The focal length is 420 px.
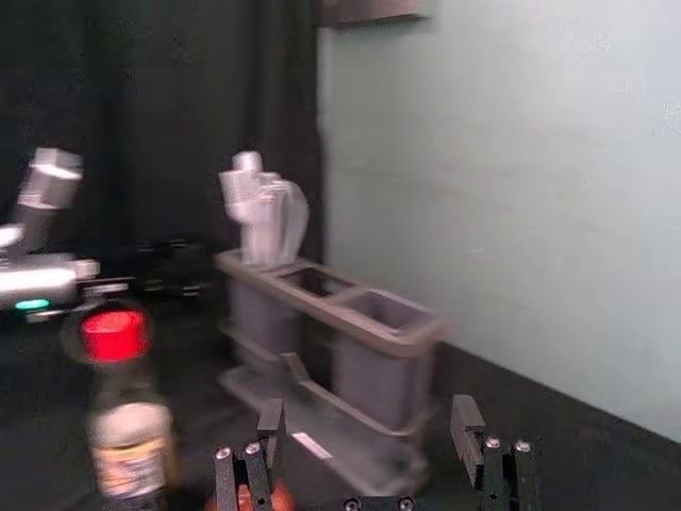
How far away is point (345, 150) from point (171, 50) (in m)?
0.422

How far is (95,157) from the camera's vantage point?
2.609ft

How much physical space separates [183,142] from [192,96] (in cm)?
9.7

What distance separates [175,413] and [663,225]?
725 mm

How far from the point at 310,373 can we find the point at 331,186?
63.5 centimetres

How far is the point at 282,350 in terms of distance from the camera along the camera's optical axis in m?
0.438

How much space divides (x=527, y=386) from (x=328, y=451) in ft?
0.877

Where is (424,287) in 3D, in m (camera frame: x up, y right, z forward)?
(-0.071, 0.192, 0.954)

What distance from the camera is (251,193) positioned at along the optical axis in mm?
406

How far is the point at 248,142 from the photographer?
980 millimetres

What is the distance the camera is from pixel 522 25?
690 millimetres

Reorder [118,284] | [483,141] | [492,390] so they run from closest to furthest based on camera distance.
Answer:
[118,284]
[492,390]
[483,141]

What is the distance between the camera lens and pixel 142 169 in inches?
34.41

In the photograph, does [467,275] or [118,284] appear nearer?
[118,284]

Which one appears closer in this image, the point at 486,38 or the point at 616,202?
the point at 616,202

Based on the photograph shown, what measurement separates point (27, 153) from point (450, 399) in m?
0.793

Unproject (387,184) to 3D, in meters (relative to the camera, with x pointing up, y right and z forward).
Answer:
(0.163, 0.109, 0.951)

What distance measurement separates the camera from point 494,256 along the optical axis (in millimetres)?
824

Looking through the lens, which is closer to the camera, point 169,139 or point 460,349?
point 460,349

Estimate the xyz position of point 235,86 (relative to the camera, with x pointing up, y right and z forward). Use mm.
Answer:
(375, -229, 920)

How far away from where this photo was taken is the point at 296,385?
0.482m

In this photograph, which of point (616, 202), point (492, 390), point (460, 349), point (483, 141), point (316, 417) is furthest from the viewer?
point (483, 141)

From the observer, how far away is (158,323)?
0.600m
